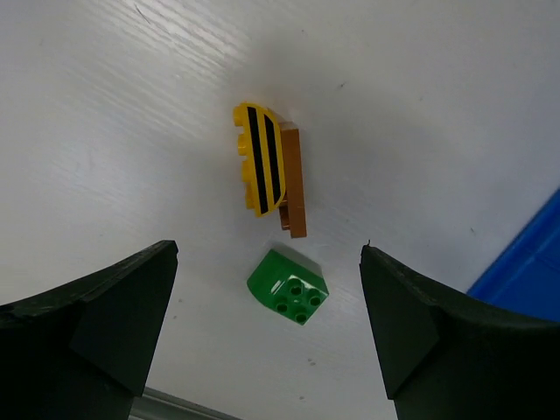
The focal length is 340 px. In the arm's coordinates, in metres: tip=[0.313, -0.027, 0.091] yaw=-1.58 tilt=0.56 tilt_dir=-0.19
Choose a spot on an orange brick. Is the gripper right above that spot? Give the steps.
Orange brick: pixel (295, 183)
Where the gripper would land: (260, 214)
Offset right in the picture ≈ 0.020 m
Offset up in the picture ≈ 0.017 m
Picture right, in the arm's axes = (cos(yaw), sin(yaw)) = (cos(-1.58), sin(-1.58)) = (-0.009, -1.000)
Picture up, in the arm's axes = (-sin(yaw), cos(yaw)) = (1.000, -0.009)
Move = offset right · picture right + offset up · picture up = 0.020 · (-0.009, -1.000) + 0.017 · (1.000, -0.009) = (0.017, -0.020) m
Target = tip + move = (0.313, -0.027) + (0.017, -0.020) = (0.330, -0.047) m
Length of the move = √(0.017² + (-0.020)²) = 0.026 m
Lined up (within 0.02 m)? 0.026 ≥ 0.02, so no
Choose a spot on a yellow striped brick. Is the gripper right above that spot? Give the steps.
Yellow striped brick: pixel (261, 159)
Where the gripper would land: (260, 214)
Offset right in the picture ≈ 0.001 m
Offset up in the picture ≈ 0.031 m
Picture right, in the arm's axes = (cos(yaw), sin(yaw)) = (cos(-1.58), sin(-1.58)) = (-0.009, -1.000)
Picture up, in the arm's axes = (-sin(yaw), cos(yaw)) = (1.000, -0.009)
Move = offset right · picture right + offset up · picture up = 0.001 · (-0.009, -1.000) + 0.031 · (1.000, -0.009) = (0.031, -0.001) m
Target = tip + move = (0.313, -0.027) + (0.031, -0.001) = (0.344, -0.028) m
Length of the move = √(0.031² + (-0.001)²) = 0.031 m
Lined up (within 0.02 m)? 0.031 ≥ 0.02, so no
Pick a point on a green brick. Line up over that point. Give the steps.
Green brick: pixel (288, 285)
Where the gripper would land: (260, 214)
Offset right in the picture ≈ 0.019 m
Offset up in the picture ≈ -0.057 m
Picture right, in the arm's axes = (cos(yaw), sin(yaw)) = (cos(-1.58), sin(-1.58)) = (-0.009, -1.000)
Picture up, in the arm's axes = (-sin(yaw), cos(yaw)) = (1.000, -0.009)
Move = offset right · picture right + offset up · picture up = 0.019 · (-0.009, -1.000) + (-0.057) · (1.000, -0.009) = (-0.057, -0.018) m
Target = tip + move = (0.313, -0.027) + (-0.057, -0.018) = (0.256, -0.045) m
Length of the move = √((-0.057)² + (-0.018)²) = 0.060 m
Already lined up (within 0.02 m)? 0.060 ≥ 0.02, so no
